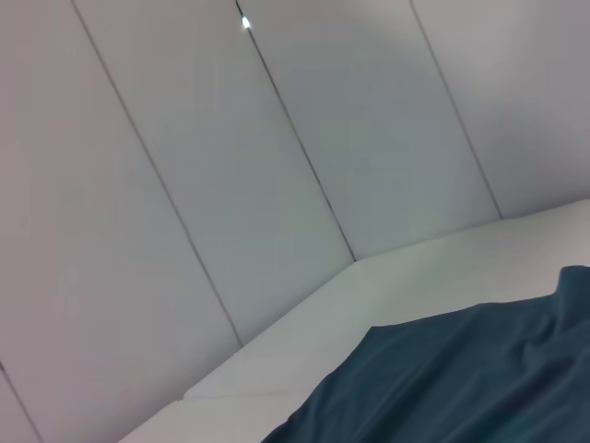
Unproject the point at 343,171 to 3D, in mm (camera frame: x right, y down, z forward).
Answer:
(103, -127, 1330)

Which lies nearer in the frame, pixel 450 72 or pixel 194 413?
pixel 194 413

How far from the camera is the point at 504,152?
1096mm

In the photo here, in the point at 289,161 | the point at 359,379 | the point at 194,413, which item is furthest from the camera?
the point at 289,161

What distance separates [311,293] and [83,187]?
1.811 feet

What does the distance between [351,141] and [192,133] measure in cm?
36.4

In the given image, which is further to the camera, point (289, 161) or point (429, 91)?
point (289, 161)

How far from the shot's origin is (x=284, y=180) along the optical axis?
130.1cm

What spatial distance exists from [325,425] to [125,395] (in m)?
0.52

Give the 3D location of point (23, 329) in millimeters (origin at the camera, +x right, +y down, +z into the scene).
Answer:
(-454, 171, 926)

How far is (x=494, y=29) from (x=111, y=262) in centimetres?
81.5

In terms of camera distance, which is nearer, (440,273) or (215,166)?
(440,273)

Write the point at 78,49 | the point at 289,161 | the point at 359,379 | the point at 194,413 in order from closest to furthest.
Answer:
the point at 359,379 → the point at 194,413 → the point at 78,49 → the point at 289,161

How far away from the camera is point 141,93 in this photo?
3.648 ft

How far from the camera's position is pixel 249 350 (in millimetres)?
1103

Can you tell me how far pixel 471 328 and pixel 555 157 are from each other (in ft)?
1.71

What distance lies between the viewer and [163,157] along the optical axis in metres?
1.12

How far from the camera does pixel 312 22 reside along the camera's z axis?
1225 mm

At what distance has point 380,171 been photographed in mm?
1273

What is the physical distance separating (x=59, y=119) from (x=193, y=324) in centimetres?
45.2

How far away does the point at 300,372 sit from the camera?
2.752 ft

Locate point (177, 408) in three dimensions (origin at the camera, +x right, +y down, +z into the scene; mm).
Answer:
(-212, 317, 971)

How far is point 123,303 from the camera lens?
1.02m
